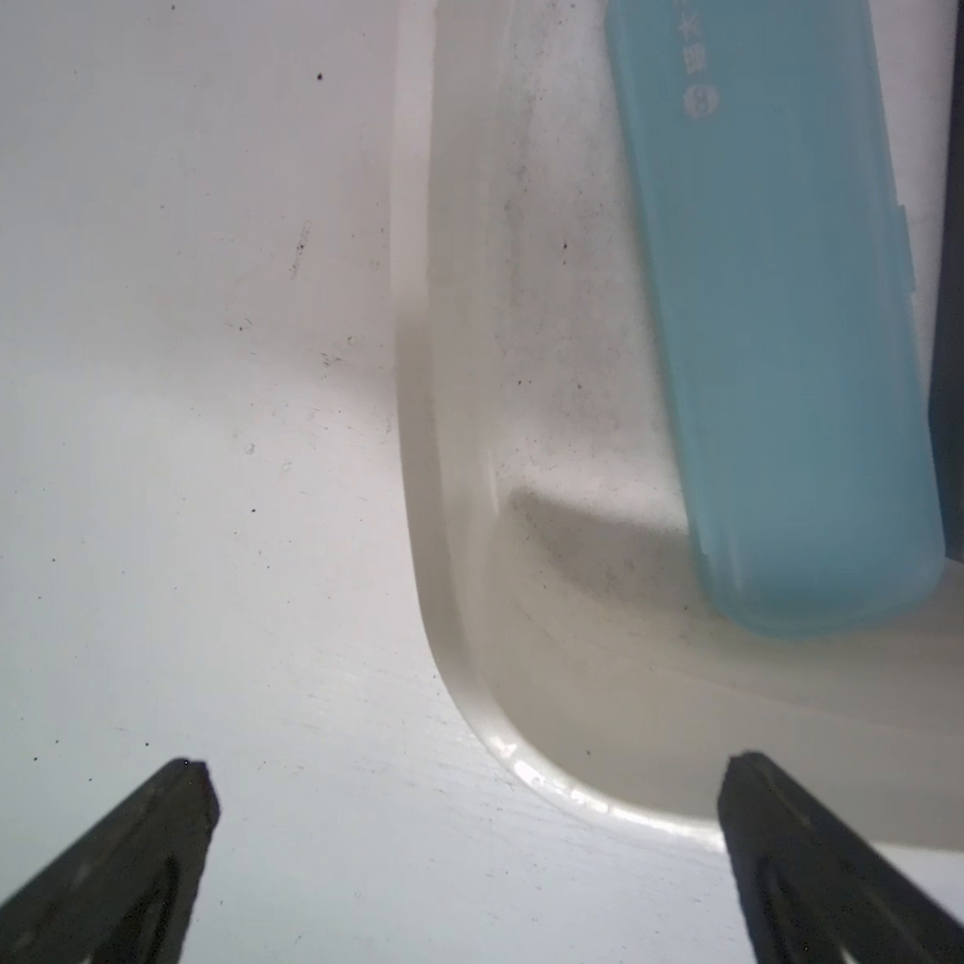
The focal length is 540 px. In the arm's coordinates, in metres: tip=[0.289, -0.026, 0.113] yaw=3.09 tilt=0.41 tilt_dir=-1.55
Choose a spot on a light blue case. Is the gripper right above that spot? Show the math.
Light blue case: pixel (749, 88)
Spot straight below the gripper: (481, 604)
Error right in the picture ≈ 0.085 m
Error up in the picture ≈ 0.160 m
Picture right, in the arm's axes = (cos(yaw), sin(yaw)) = (cos(3.09), sin(3.09)) = (-0.999, 0.052)
Picture up, in the arm's axes = (-sin(yaw), cos(yaw)) = (-0.052, -0.999)
Move = error right · picture right + error up · picture up = 0.085 · (-0.999, 0.052) + 0.160 · (-0.052, -0.999) = (-0.093, -0.155) m
Goal = tip + move = (0.289, -0.026) + (-0.093, -0.155) = (0.196, -0.181) m
Distance to move = √((-0.093)² + (-0.155)²) = 0.181 m
Lined up (within 0.02 m)? 0.181 ≥ 0.02, so no
